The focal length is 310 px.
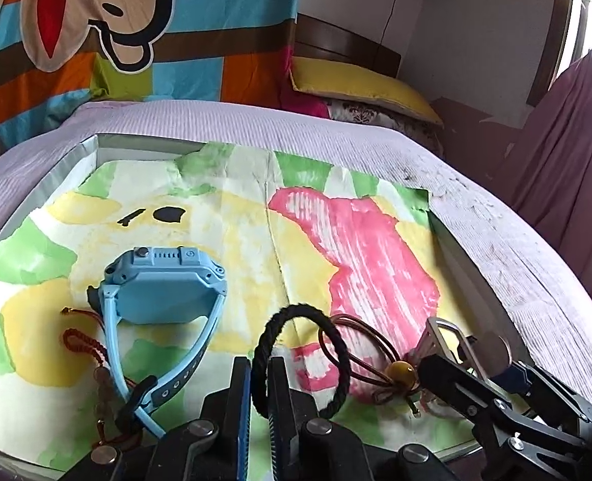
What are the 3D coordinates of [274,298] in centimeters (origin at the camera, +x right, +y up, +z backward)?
(-1.3, -3.4, -18.3)

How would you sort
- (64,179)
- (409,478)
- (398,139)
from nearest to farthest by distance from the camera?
(409,478) < (64,179) < (398,139)

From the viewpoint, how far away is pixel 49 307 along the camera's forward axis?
11.5 cm

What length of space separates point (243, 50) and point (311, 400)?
1.363 meters

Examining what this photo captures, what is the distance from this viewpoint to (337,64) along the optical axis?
118.4cm

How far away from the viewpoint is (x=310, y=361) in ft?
0.508

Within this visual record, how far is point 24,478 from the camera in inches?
2.16

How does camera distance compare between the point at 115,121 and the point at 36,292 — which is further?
the point at 115,121

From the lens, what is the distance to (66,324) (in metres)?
0.115

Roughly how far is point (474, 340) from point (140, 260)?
7.25 inches

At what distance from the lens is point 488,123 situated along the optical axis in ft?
3.507

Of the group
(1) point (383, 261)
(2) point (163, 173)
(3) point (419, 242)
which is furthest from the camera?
(3) point (419, 242)

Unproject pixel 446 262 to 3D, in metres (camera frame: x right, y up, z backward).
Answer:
(0.153, -0.018, -0.292)

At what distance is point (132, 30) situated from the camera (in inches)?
36.08

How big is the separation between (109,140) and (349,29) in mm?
1614

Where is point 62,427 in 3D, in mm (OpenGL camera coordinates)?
(-89, -70, -80)

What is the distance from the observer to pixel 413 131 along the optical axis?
120.8cm

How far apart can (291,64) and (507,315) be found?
121.5 cm

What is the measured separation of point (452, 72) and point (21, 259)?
5.547ft

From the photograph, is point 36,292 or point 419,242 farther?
point 419,242

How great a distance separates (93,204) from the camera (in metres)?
0.188

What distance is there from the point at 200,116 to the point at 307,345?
316 millimetres

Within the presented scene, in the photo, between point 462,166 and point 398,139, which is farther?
point 462,166
